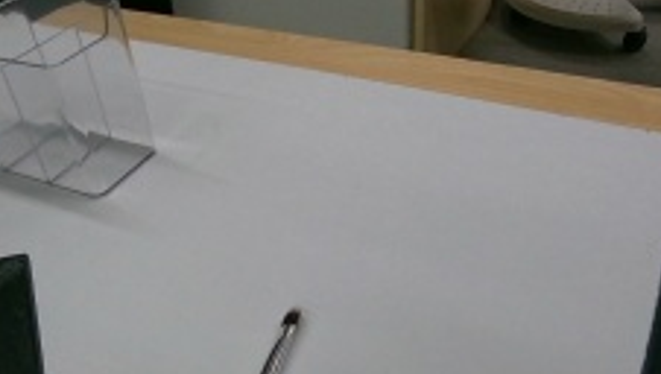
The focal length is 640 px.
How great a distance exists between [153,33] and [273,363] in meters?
0.449

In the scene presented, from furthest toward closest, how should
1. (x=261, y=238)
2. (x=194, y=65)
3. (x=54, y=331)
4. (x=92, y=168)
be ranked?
(x=194, y=65), (x=92, y=168), (x=261, y=238), (x=54, y=331)

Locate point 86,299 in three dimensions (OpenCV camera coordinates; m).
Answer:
(-0.121, 0.056, 0.303)

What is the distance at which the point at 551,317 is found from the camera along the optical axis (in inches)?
11.05

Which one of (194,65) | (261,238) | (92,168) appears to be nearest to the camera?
(261,238)

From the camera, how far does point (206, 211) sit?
355mm

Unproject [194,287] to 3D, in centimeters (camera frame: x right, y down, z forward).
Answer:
(-6.7, 5.0, 30.6)

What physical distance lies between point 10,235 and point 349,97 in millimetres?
238

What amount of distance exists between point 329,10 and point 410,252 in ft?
4.638

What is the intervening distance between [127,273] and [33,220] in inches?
3.25

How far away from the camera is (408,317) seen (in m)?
0.284

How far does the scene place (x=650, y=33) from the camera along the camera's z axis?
188.6 centimetres

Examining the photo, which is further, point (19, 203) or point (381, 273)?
point (19, 203)

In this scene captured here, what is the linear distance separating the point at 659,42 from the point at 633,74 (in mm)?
209

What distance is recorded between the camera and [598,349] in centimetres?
26.5

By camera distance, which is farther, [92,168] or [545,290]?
[92,168]

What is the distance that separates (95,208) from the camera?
0.364 metres

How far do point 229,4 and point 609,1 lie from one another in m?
1.029

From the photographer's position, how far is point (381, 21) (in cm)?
160.5

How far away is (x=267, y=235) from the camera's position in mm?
336

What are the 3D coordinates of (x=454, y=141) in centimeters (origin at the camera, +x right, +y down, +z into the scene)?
(7.5, -2.7, 39.8)

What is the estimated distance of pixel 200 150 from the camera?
0.408 metres

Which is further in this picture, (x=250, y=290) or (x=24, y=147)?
(x=24, y=147)
